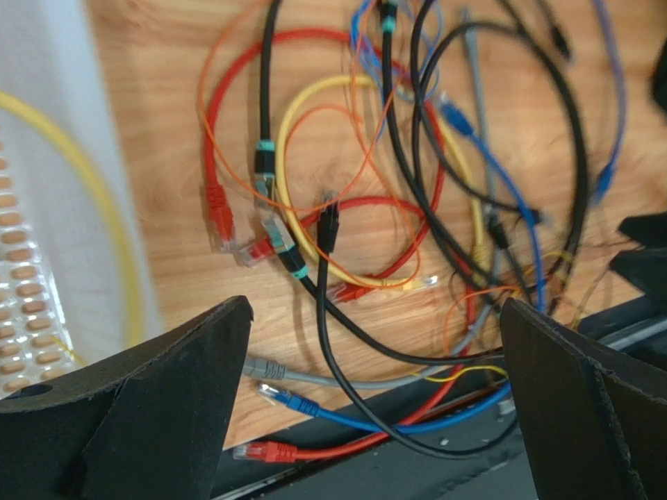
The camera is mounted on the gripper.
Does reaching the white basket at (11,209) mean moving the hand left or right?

Left

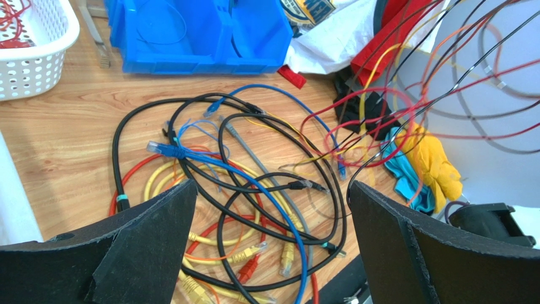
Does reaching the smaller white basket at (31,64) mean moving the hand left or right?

Left

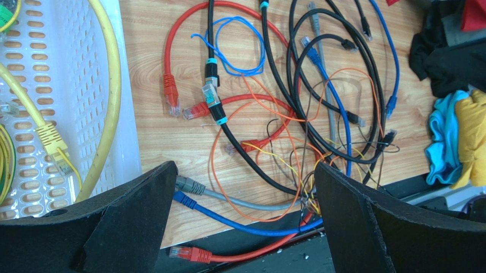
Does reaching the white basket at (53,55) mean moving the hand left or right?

Left

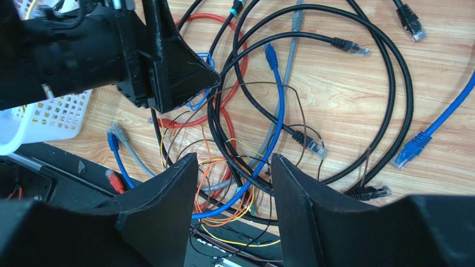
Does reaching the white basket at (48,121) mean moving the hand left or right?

Left

